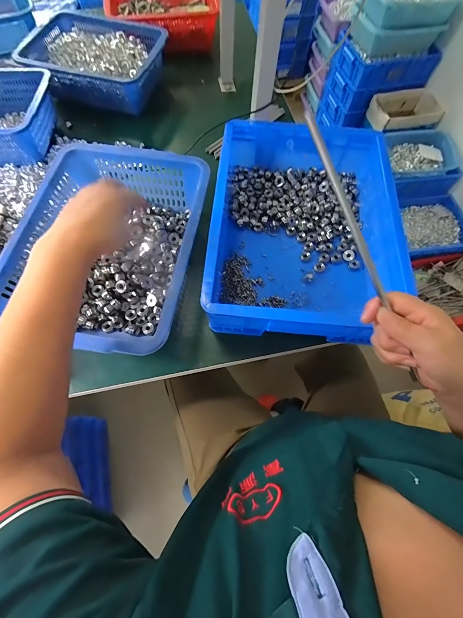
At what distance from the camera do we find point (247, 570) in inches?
6.76

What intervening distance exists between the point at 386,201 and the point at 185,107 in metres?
0.594

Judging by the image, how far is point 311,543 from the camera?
15.8cm

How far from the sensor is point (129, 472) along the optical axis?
112.2cm

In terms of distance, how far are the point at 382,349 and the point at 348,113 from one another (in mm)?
1682

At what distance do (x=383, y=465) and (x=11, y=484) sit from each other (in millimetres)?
283

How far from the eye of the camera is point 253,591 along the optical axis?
0.524 ft

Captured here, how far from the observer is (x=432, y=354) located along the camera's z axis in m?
0.255

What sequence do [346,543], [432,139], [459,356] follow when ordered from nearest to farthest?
1. [346,543]
2. [459,356]
3. [432,139]

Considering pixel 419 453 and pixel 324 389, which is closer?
pixel 419 453

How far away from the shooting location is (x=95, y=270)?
1.505ft

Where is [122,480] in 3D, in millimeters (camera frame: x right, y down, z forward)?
(-447, 704, 1094)

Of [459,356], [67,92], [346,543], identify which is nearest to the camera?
[346,543]

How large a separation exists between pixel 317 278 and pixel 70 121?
0.739 metres

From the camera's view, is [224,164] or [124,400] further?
[124,400]

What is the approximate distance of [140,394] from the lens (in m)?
1.238

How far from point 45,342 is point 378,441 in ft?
1.043

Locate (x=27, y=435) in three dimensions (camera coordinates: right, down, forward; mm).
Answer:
(-164, 102, 215)

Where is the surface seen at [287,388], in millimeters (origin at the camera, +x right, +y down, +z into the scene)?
(222, 314, 1053)

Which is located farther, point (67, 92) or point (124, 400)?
point (124, 400)

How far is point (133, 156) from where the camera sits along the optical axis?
478 mm

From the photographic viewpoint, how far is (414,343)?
26.4 cm

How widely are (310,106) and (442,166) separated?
1.007m
